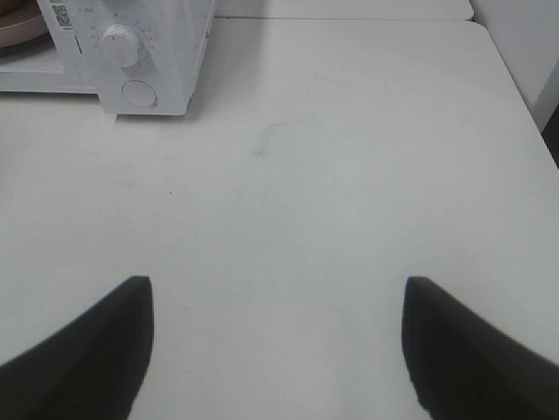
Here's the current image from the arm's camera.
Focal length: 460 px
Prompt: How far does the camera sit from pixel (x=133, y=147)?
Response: Pixel (x=133, y=147) sits about 19.9 in away.

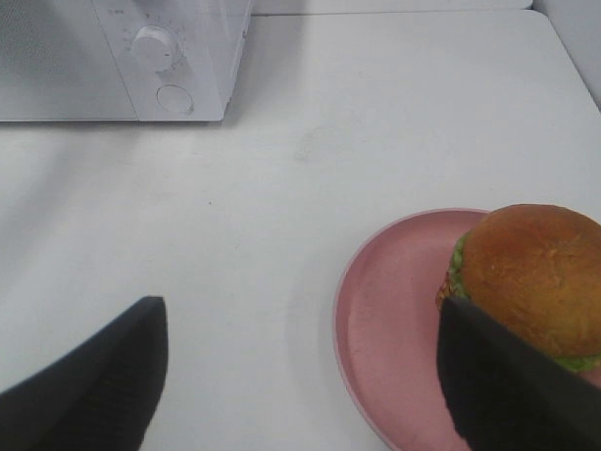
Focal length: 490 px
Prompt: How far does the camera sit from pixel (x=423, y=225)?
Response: Pixel (x=423, y=225) sits about 16.0 in away.

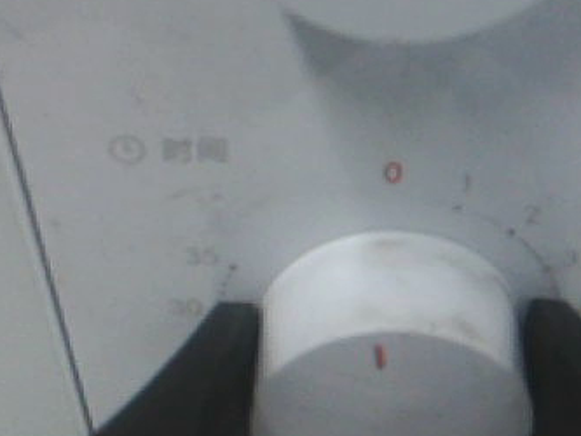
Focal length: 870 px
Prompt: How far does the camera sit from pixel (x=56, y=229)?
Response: Pixel (x=56, y=229) sits about 4.6 in away.

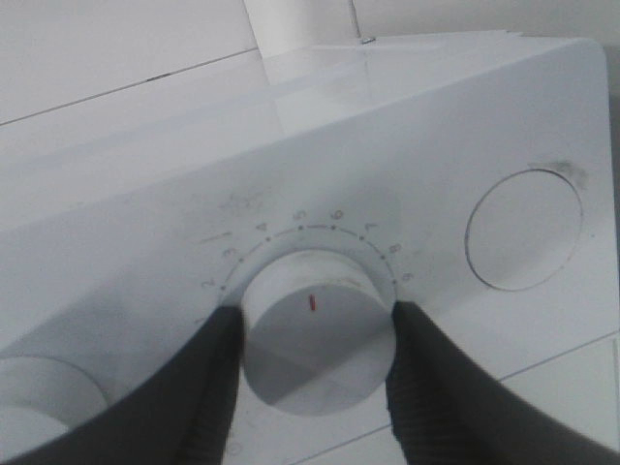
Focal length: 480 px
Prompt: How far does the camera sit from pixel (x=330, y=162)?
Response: Pixel (x=330, y=162) sits about 4.5 in away.

